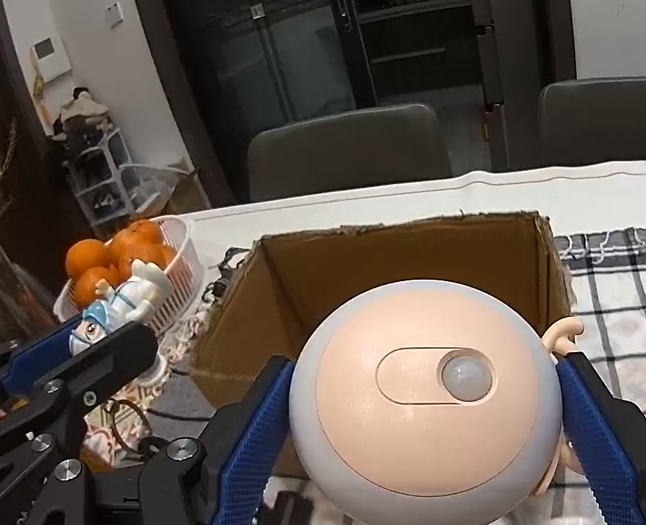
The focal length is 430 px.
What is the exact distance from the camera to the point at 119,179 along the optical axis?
174.7 centimetres

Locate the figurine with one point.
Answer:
[119, 303]

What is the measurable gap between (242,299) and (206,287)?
0.315m

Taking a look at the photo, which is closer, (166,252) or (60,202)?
(166,252)

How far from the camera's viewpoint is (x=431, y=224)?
1.005ft

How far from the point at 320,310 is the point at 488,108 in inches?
59.17

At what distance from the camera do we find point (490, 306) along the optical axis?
0.101 metres

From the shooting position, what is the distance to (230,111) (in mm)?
1754

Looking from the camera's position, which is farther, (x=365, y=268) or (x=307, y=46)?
(x=307, y=46)

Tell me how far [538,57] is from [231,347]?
5.079 ft

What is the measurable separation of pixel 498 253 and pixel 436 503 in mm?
252

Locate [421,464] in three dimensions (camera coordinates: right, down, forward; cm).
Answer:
(1.8, 4.2, 8.1)

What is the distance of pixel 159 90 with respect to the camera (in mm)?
1643

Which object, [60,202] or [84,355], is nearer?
[84,355]

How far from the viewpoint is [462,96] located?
294.8 cm

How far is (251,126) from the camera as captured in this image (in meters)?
1.779

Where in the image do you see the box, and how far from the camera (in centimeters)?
(389,254), 33.2 centimeters

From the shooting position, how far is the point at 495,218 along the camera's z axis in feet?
0.936

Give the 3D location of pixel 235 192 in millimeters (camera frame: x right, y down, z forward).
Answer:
(-420, -324, 2013)
